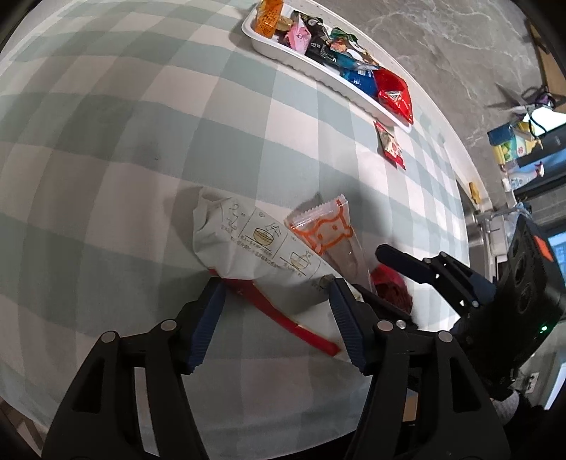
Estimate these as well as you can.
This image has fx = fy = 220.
How far into the scene is pixel (435, 230), counting from the camera?
[A] 34.2 centimetres
[B] 21.5 centimetres
-> A
Which is more close to camera, pixel (272, 56) or pixel (320, 378)?
[A] pixel (272, 56)
[B] pixel (320, 378)
-> B
Distance of pixel (322, 404) from the lens?
[A] 15.9 centimetres
[B] 8.3 centimetres
[C] 4.3 centimetres
[D] 2.3 centimetres
-> A
Which has more distance from the camera: pixel (295, 374) or pixel (368, 201)?
[A] pixel (295, 374)
[B] pixel (368, 201)
-> B
Give an estimate of the distance between pixel (272, 56) and pixel (368, 201).
[A] 22.6 centimetres
[B] 45.0 centimetres
-> A
Estimate the distance from the camera to pixel (363, 73).
[A] 28.4 centimetres
[B] 59.0 centimetres
[C] 13.6 centimetres
[D] 122.8 centimetres
-> A
